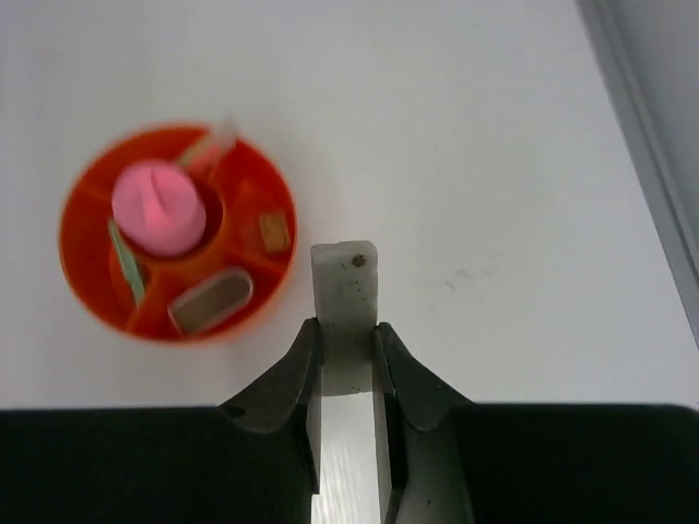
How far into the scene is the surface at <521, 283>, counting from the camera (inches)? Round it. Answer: 15 inches
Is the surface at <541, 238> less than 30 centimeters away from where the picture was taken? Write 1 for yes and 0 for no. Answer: 0
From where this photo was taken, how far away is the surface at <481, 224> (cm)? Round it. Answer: 40 centimeters
